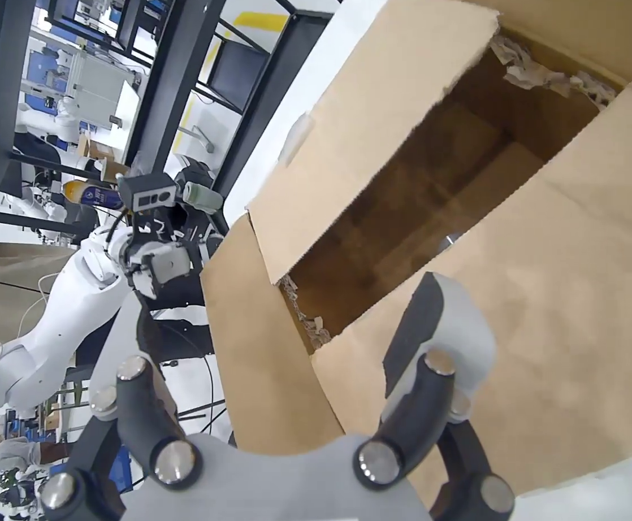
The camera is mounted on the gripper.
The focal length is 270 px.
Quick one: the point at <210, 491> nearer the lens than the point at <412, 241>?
Yes

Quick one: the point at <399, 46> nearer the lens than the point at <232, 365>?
Yes

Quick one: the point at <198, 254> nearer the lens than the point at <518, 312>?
No

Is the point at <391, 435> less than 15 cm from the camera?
Yes

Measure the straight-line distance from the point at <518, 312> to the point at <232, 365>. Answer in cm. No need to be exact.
Around 25 cm

